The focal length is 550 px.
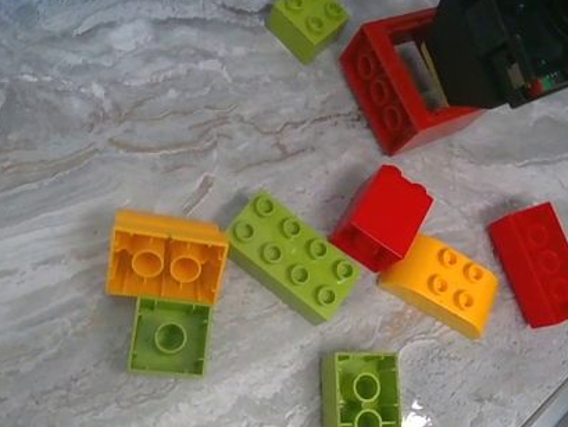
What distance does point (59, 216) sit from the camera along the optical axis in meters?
0.25

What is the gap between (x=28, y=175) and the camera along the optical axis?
0.25 m

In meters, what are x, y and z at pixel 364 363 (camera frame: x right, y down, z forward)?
(0.038, 0.071, 0.251)

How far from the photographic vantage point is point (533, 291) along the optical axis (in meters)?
0.29

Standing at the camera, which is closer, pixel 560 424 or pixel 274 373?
pixel 274 373

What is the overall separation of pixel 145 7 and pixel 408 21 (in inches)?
5.49

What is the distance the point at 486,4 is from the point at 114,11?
0.19 meters

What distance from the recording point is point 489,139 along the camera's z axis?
0.34m

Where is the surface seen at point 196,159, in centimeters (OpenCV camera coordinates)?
(-4.4, -2.7, 27.9)

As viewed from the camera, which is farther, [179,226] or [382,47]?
[382,47]

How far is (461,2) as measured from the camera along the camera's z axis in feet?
0.81

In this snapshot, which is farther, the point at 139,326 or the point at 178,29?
the point at 178,29

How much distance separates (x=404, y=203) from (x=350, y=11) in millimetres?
138

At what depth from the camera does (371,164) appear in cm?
30.6

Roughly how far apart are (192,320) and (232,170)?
0.08 metres

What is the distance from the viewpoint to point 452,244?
0.30 metres

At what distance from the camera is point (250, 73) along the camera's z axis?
0.30 meters

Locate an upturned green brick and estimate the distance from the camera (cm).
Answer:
(363, 424), 24.1 cm
